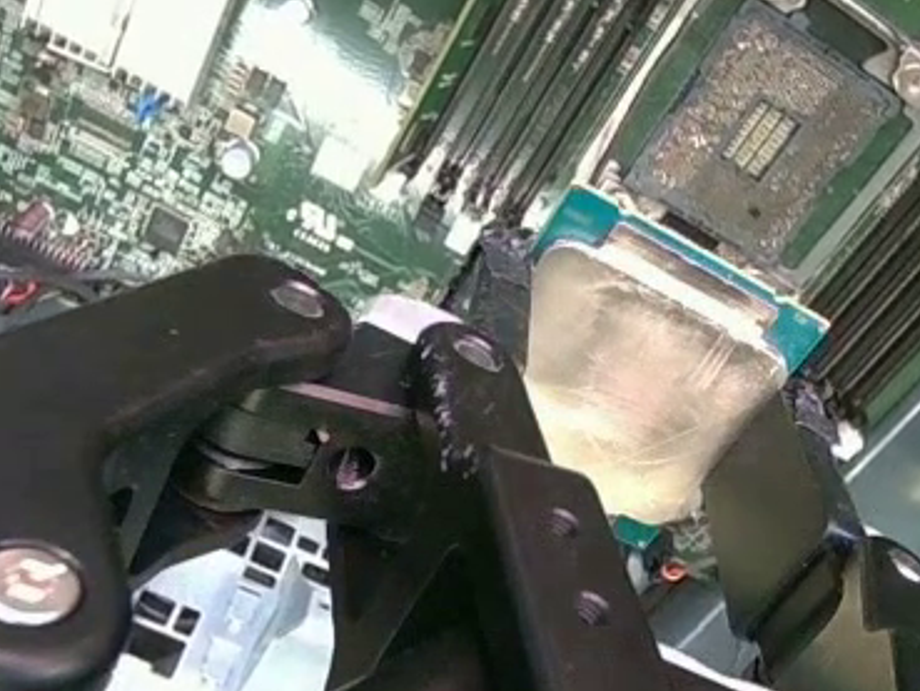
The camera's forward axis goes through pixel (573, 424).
Using a camera-centered coordinate system with x right, y down, z forward, where is the chip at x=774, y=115, in centimetres?
(5.4, -8.2, 26.4)
